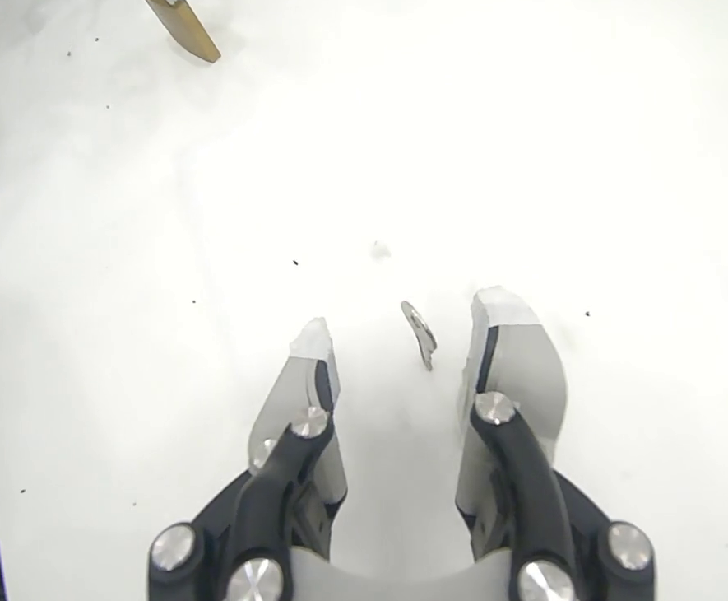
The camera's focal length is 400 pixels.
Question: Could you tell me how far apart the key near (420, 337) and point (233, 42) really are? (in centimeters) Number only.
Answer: 20.1

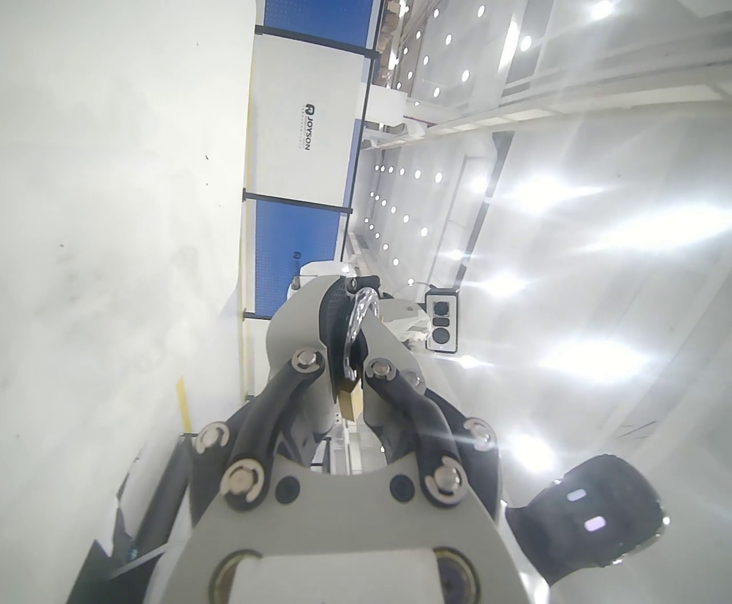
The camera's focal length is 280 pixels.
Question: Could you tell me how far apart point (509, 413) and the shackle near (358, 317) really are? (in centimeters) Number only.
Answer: 590.5

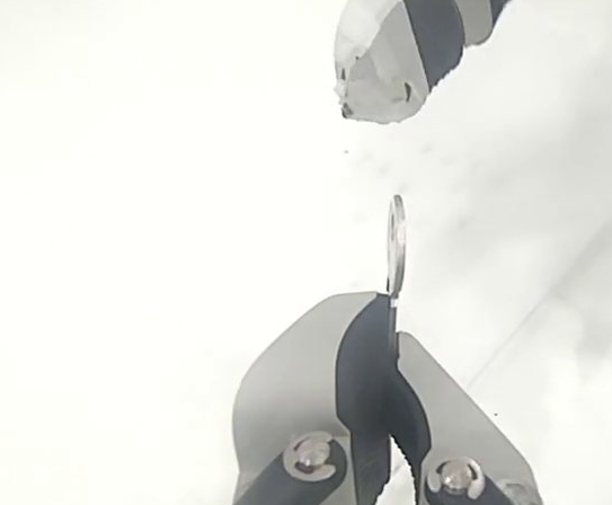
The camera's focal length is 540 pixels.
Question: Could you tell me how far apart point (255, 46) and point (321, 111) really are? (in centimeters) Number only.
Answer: 7.2

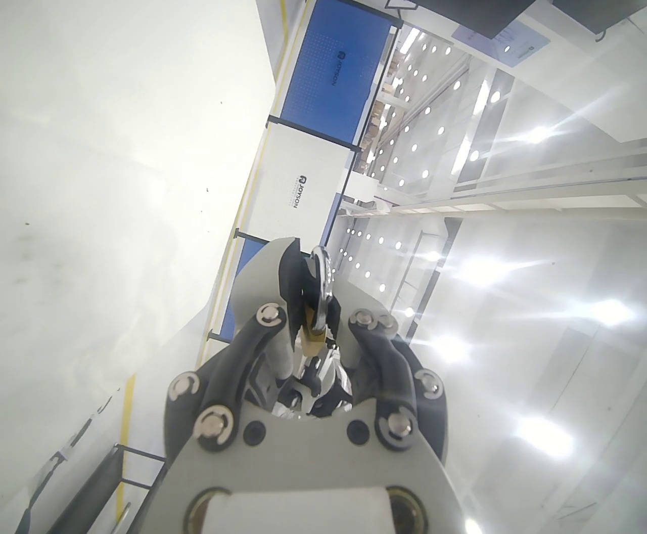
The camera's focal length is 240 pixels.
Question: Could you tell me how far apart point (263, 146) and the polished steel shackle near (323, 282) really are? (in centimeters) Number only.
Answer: 329.8

